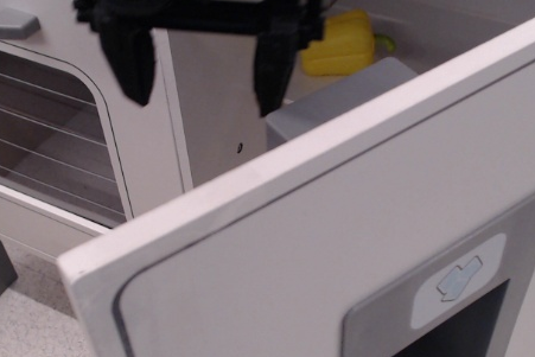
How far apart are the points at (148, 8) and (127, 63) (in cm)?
2.5
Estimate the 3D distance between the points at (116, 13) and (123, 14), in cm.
0.5
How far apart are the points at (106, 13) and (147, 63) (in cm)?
4.4
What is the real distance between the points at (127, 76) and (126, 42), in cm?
2.0
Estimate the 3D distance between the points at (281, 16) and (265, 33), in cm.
1.0
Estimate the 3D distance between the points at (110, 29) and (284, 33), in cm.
6.9
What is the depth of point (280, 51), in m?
0.288
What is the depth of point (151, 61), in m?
0.330
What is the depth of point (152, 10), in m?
0.288
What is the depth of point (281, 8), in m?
0.281
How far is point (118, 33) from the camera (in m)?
0.287
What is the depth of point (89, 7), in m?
0.289
